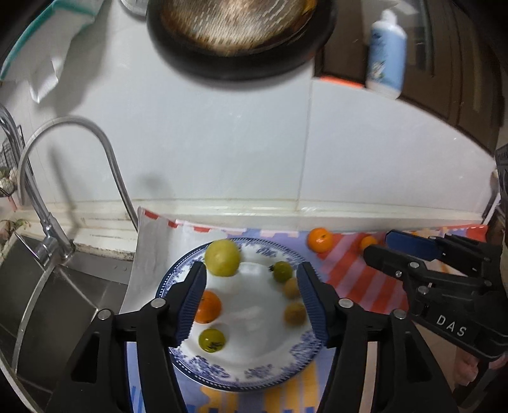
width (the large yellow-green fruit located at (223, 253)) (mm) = 47
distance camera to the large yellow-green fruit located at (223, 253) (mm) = 243
